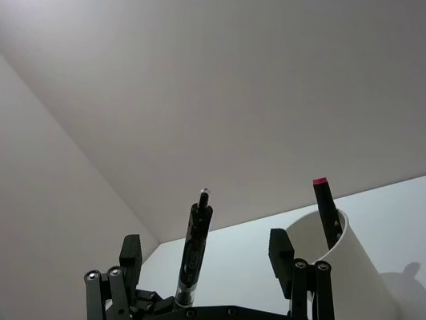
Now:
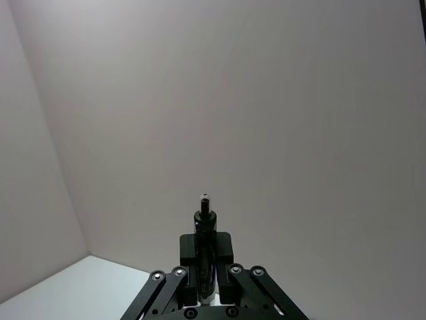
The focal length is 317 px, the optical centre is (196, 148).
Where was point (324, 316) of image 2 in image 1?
[387, 176]
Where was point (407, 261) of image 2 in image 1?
out of view
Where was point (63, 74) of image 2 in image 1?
[68, 87]
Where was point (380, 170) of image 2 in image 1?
[374, 4]
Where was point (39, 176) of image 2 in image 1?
[86, 188]
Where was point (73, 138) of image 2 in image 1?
[100, 142]
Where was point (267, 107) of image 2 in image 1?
[250, 9]
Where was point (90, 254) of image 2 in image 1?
[160, 242]
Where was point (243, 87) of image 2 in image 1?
[222, 3]
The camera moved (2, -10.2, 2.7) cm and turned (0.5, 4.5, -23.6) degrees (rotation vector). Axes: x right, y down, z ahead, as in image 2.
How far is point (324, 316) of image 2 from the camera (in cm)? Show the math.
Match in image 1: (387, 176)
Lens distortion: small
Corrected for the turn = (387, 176) rotated by (-0.5, -4.5, 23.6) degrees = (329, 244)
Shift in y = 244 − 316 = -72 px
Pixels from centre = 244 − 148 = 96 px
Depth = (focal length × move down − pixels from centre × move ahead) / shift = (317 × (-10.2) − 96 × 2.7) / (-72) = (-3233.4 − 259.2) / (-72) = -3492.6 / (-72) = 48.5 cm
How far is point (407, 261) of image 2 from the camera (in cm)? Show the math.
Match in image 1: out of view, so can't triangulate
Depth ≈ 38.0 cm
